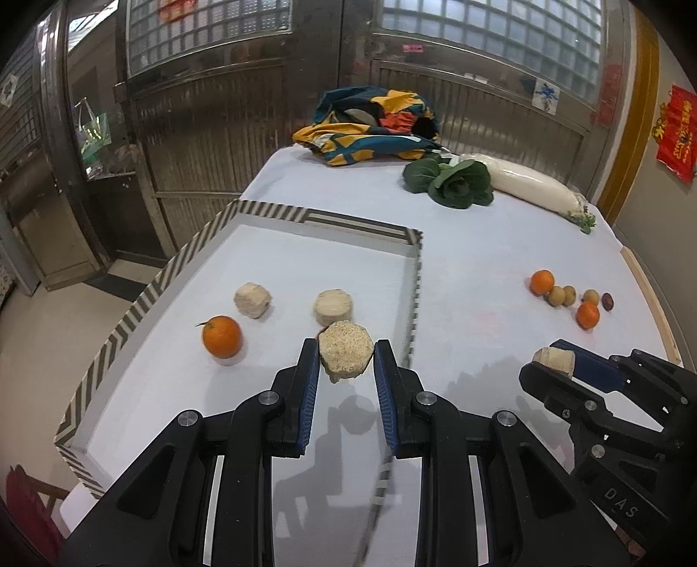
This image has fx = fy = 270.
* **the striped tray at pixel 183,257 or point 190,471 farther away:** the striped tray at pixel 183,257
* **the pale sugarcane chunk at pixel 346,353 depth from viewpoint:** 11.5cm
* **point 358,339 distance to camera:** 11.9cm
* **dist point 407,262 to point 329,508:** 24.0cm
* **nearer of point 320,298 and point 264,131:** point 320,298
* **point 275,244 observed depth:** 29.3cm
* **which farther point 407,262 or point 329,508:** point 407,262
